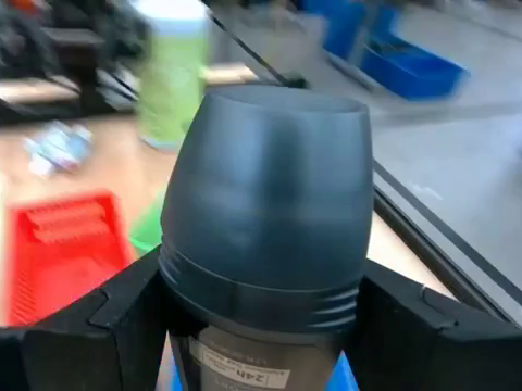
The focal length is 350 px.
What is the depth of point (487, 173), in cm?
217.9
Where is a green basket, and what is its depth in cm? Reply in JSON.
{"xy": [146, 234], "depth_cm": 39.4}
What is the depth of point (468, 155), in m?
2.316
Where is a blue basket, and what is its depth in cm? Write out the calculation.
Position in the image: (413, 72)
Edges: (367, 51), (452, 91)
Apparent size = √((452 − 367)² + (91 − 51)²) = 94 px
Real size ≈ 76.4 cm
Depth = focal length × real size ÷ apparent size = 350 × 76.4 ÷ 94 = 284.5 cm
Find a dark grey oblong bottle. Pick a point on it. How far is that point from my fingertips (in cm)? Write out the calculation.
Where the fingertips would meet: pixel (244, 259), depth ≈ 10.9 cm
Dark grey oblong bottle: pixel (266, 213), depth ≈ 6.7 cm
Ahead = object depth − fingertip depth = 6.7 − 10.9 = -4.2 cm
Right of the fingertips ≈ 0.0 cm
Down from the fingertips ≈ -1.6 cm
Straight-line distance = √(ahead² + right² + down²) = √((-4.2)² + 0.0² + (-1.6)²) = 4.5 cm
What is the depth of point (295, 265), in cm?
6.7
